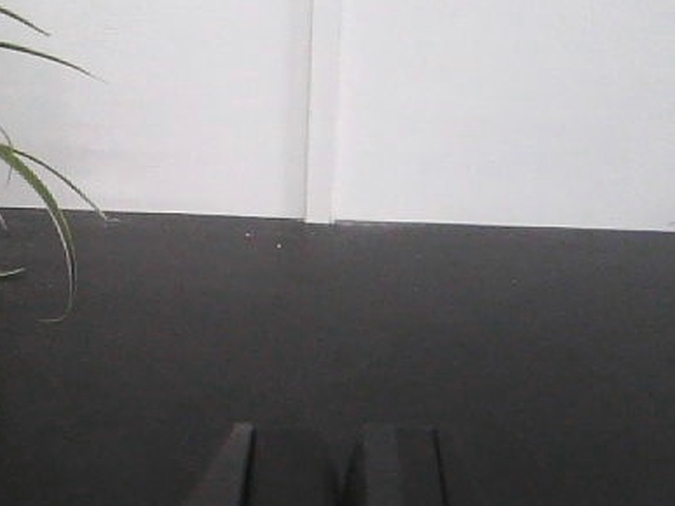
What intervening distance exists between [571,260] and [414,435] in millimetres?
685

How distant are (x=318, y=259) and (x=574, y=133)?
0.940ft

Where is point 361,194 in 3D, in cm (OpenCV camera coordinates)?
(2.4, -5.7, 83.9)

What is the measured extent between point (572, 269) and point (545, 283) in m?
0.05

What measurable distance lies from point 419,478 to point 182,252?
655 millimetres

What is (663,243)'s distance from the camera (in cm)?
82.4

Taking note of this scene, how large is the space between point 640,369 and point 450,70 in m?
0.35

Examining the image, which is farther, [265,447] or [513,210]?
[513,210]

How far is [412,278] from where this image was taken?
70.5 centimetres

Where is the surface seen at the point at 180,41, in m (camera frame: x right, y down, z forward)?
(-0.141, -0.190, 0.782)

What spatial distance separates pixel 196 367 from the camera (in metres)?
0.54

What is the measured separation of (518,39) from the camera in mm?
796

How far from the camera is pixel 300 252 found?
2.469ft

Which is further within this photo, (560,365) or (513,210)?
(513,210)

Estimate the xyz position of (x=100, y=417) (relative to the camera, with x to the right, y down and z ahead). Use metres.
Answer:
(-0.130, 0.091, 0.475)

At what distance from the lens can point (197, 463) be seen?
43.8cm

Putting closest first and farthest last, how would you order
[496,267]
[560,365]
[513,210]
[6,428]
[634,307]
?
[6,428] < [560,365] < [634,307] < [496,267] < [513,210]

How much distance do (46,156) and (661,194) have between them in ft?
1.94

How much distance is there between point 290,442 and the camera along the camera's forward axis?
0.366 feet

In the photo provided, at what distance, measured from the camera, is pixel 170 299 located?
642mm

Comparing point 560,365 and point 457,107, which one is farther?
point 457,107

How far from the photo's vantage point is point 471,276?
2.348 ft

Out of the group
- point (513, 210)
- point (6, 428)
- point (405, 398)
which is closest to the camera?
point (6, 428)
